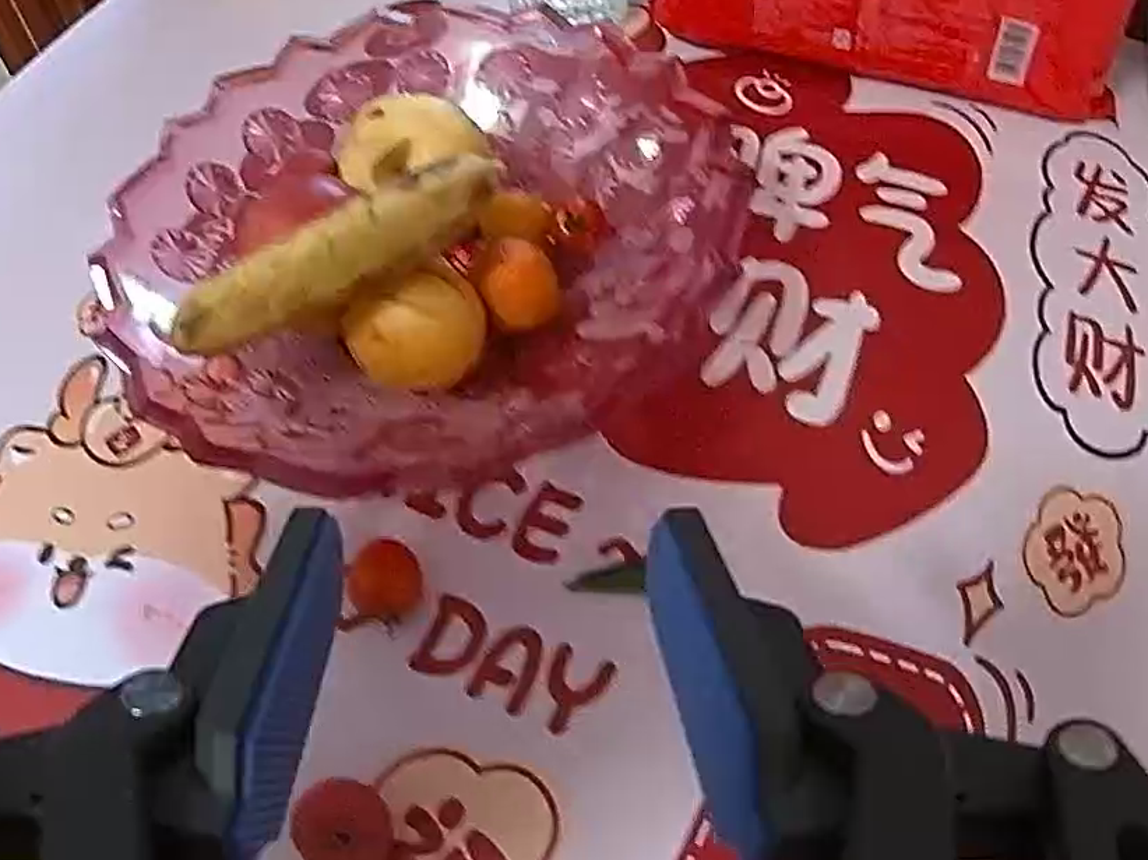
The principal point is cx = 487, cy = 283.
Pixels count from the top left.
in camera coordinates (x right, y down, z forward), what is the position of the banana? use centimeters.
-3.9, -2.7, 30.4
